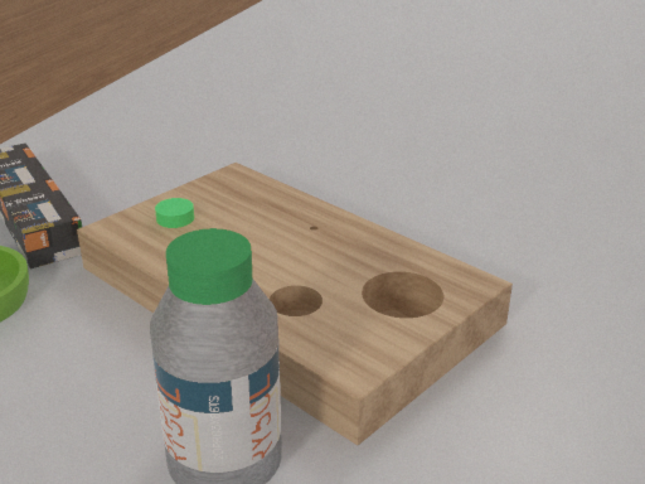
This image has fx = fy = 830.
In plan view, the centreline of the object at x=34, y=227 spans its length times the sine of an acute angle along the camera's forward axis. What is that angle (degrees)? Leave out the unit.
59
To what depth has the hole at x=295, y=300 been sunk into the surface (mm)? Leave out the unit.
15
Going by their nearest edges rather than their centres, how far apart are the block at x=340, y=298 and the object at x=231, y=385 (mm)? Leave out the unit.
18
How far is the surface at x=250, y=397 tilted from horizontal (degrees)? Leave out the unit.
90
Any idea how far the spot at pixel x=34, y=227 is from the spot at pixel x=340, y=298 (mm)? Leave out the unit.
180
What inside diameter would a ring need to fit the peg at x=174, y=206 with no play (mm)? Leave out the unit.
21
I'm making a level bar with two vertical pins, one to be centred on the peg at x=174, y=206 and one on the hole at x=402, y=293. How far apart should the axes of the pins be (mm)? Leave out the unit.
141
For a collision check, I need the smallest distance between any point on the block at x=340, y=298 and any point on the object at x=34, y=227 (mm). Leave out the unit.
11
